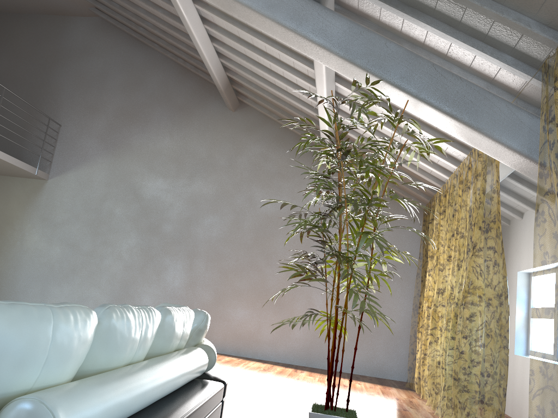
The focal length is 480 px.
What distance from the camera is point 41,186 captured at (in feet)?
28.4

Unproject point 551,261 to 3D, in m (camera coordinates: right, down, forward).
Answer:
(5.13, 0.99, 9.10)

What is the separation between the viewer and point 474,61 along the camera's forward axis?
3.70m

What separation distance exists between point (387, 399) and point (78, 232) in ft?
19.1

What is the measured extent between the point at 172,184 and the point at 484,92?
5.96m

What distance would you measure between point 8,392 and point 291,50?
16.8ft

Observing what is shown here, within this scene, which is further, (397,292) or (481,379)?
(481,379)

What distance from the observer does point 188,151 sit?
847cm

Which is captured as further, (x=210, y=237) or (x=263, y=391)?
(x=210, y=237)

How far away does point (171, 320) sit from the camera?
5.75ft

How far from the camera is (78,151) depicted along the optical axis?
8.72 m

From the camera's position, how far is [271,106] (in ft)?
25.3

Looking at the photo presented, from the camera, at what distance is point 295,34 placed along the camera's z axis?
3745 millimetres

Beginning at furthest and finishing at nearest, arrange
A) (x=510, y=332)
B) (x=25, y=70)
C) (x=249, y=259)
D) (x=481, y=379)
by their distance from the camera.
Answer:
(x=481, y=379) → (x=25, y=70) → (x=249, y=259) → (x=510, y=332)

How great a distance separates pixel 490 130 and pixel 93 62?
7865mm

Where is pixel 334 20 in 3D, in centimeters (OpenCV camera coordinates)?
(43, -143, 368)

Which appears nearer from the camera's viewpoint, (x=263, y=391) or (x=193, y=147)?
(x=263, y=391)

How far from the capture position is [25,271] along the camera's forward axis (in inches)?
329

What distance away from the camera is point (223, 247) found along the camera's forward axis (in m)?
8.03

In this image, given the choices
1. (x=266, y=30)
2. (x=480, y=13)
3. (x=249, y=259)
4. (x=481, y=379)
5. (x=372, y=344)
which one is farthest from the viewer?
(x=481, y=379)

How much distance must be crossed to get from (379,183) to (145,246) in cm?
581

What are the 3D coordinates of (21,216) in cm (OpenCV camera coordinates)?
(-457, 14, 858)

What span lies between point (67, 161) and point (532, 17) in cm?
785
